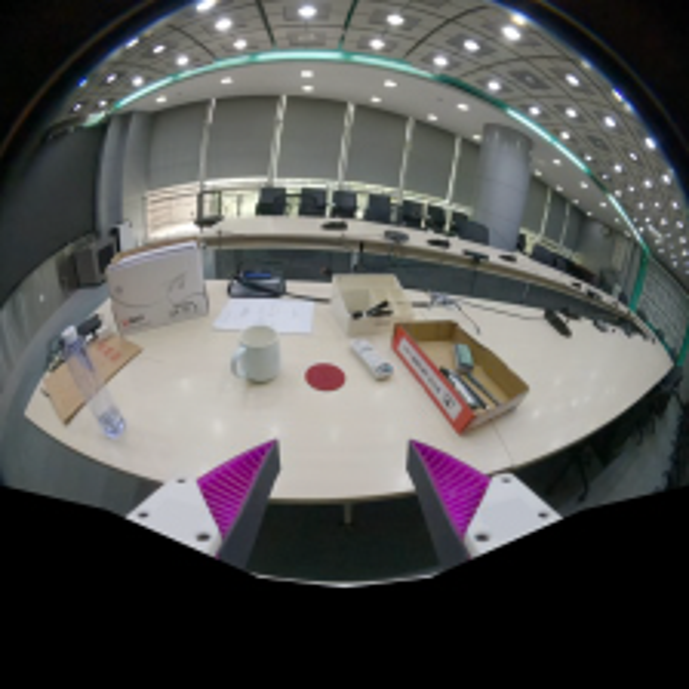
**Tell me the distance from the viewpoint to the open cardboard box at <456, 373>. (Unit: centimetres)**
67.3

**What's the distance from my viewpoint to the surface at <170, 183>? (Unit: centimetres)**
358.6

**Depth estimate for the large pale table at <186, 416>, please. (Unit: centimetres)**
44.9

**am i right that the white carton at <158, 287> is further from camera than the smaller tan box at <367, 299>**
nope

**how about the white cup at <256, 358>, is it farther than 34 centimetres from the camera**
yep

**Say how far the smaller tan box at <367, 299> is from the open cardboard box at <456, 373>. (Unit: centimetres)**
35.4

